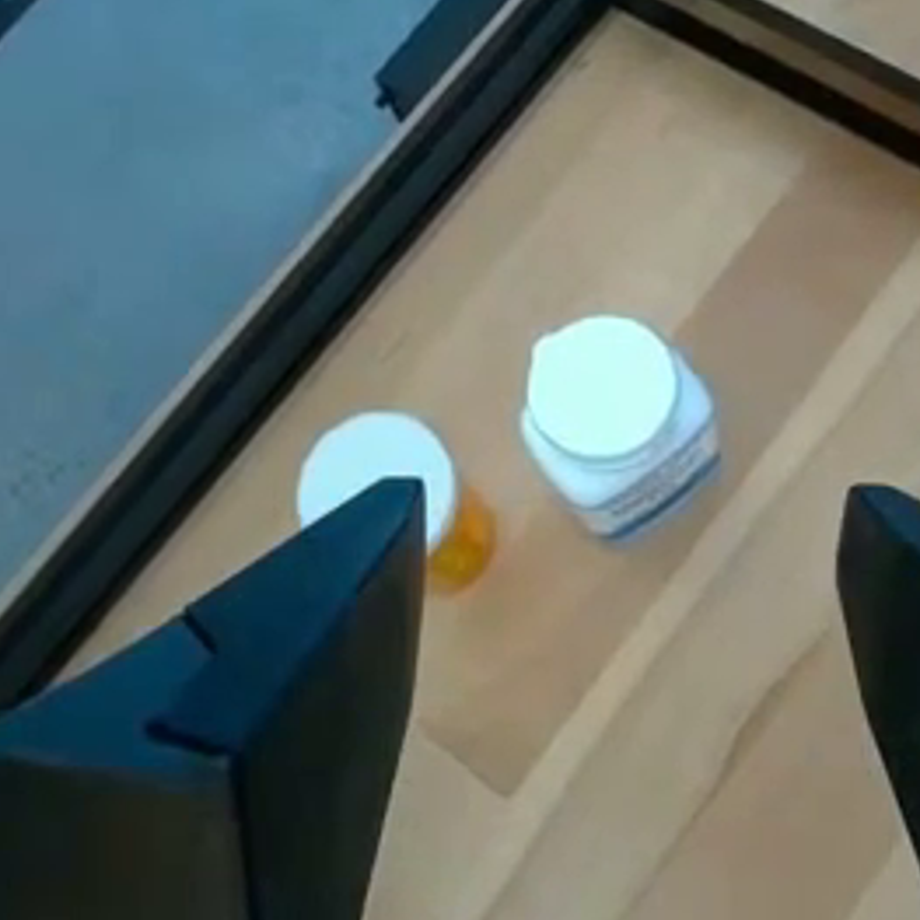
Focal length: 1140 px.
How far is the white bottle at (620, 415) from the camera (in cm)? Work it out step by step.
Actual span ≈ 4.8 cm
Opposite edges: (543, 473), (686, 366)
Span in pixels = √((686 − 543)² + (473 − 366)²) = 179 px
Depth = focal length × actual span / span in pixels = 1140 × 4.8 / 179 = 30.6 cm
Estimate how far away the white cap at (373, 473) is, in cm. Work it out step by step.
Actual span ≈ 4.4 cm
Opposite edges: (305, 462), (457, 487)
Span in pixels = √((457 − 305)² + (487 − 462)²) = 154 px
Depth = focal length × actual span / span in pixels = 1140 × 4.4 / 154 = 32.6 cm
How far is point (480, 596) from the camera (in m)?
0.363
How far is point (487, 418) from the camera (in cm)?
38.4
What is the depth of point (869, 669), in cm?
9.8
